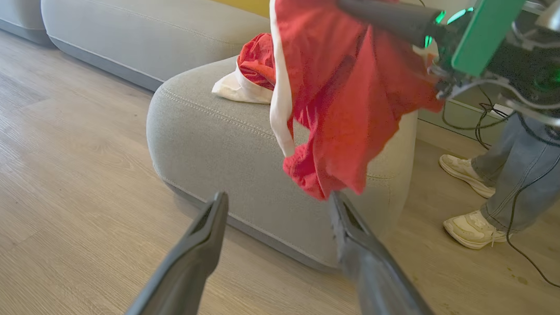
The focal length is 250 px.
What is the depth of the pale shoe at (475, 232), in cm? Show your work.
Real size ≈ 11.7 cm
Opposite edges: (470, 213), (480, 248)
Apparent size = √((480 − 470)² + (248 − 213)²) = 36 px
Depth = focal length × real size / apparent size = 250 × 11.7 / 36 = 81.2 cm
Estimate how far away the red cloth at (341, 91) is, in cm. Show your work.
Real size ≈ 11.3 cm
Opposite edges: (292, 94), (433, 86)
Apparent size = √((433 − 292)² + (94 − 86)²) = 141 px
Depth = focal length × real size / apparent size = 250 × 11.3 / 141 = 20.0 cm
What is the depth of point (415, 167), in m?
1.14
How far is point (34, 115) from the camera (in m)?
0.91
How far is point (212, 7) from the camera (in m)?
1.20
